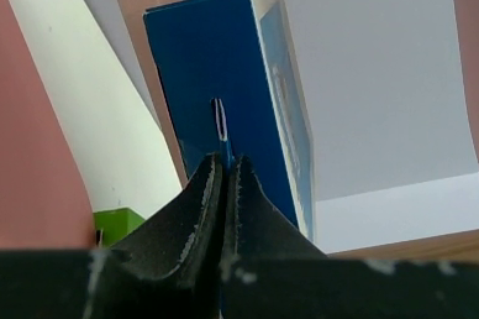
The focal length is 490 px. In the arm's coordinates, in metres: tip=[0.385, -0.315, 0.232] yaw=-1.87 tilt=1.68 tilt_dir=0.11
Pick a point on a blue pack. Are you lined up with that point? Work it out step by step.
Blue pack: pixel (221, 46)
Where the gripper would land if it went straight down: left of the picture
Error right in the picture ≈ -0.030 m, after correcting for the viewing angle (in raw pixels, the point is right of the landing spot)
Error up in the picture ≈ 0.020 m
Picture right, in the arm's axes = (cos(yaw), sin(yaw)) = (cos(-1.87), sin(-1.87)) = (-0.295, -0.956)
Picture up, in the arm's axes = (-sin(yaw), cos(yaw)) = (0.956, -0.295)
Move = error right * picture right + error up * picture up = -0.030 * (-0.295, -0.956) + 0.020 * (0.956, -0.295) = (0.028, 0.023) m
New position = tip + move = (0.385, -0.315) + (0.028, 0.023) = (0.413, -0.292) m
Distance to move = sqrt(0.028^2 + 0.023^2) = 0.036 m
Lined up (within 0.02 m)? 0.036 >= 0.02, so no
